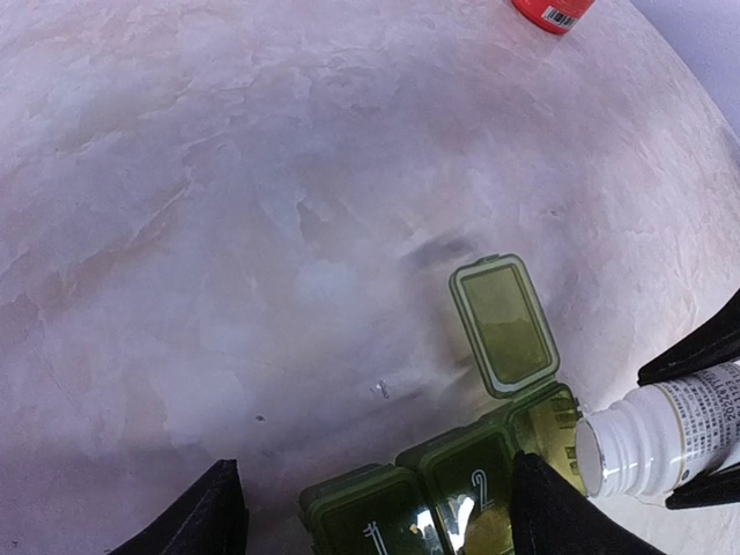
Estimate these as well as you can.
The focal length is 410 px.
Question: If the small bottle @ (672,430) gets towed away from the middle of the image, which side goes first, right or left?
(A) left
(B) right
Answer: B

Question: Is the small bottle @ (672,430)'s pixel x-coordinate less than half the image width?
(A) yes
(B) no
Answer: B

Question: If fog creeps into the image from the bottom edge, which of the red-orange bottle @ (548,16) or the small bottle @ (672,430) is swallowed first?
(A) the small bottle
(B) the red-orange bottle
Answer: A

